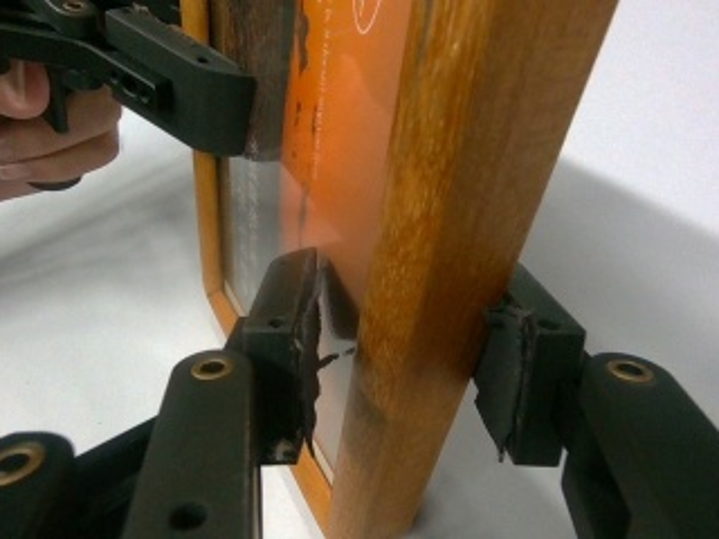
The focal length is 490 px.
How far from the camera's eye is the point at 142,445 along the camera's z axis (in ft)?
0.209

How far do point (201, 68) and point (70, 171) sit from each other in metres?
0.118

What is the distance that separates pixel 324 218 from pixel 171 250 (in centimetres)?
17.9

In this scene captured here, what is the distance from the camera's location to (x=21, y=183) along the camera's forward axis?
0.207 meters

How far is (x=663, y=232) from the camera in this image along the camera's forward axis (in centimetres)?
17.4

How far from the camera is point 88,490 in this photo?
0.191 feet

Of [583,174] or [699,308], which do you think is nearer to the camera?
[699,308]

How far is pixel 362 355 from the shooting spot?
8.1 centimetres

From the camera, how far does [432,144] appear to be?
0.191 ft

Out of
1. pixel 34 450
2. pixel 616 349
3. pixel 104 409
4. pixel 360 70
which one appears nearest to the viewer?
pixel 34 450

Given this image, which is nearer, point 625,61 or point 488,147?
point 488,147

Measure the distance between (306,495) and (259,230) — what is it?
77mm

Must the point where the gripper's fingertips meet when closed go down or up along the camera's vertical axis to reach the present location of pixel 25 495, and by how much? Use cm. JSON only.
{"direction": "down", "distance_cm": 1.7}

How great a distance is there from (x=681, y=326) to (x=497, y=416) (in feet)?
0.345

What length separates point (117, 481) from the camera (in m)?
0.061

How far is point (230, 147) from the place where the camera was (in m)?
0.123

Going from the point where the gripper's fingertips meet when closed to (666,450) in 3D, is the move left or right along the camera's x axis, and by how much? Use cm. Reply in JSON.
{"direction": "right", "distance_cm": 2.8}

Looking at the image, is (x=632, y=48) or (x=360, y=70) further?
(x=632, y=48)

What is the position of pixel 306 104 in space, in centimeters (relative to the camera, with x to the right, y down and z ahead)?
(-1.0, -3.1, 9.2)

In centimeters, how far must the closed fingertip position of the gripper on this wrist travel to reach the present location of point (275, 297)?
3.7

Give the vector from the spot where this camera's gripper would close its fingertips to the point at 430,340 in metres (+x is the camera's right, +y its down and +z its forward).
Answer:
(0.006, 0.004, -0.039)

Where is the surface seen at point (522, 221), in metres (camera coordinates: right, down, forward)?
(0.023, -0.007, 0.070)

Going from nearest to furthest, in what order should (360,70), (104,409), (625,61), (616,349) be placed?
1. (360,70)
2. (616,349)
3. (104,409)
4. (625,61)

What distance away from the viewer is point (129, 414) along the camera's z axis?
189mm

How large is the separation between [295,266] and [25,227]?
0.966ft

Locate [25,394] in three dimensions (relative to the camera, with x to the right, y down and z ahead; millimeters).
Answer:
(-149, 56, 212)

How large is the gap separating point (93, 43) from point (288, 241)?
0.073 metres
